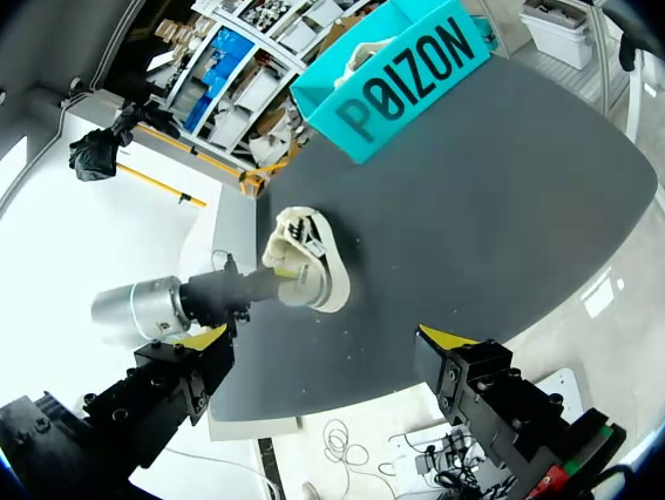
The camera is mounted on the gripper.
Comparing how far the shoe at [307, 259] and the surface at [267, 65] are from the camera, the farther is the surface at [267, 65].
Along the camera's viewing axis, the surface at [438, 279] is 30.8 cm out.
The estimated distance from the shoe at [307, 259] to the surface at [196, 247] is 47.2 cm.
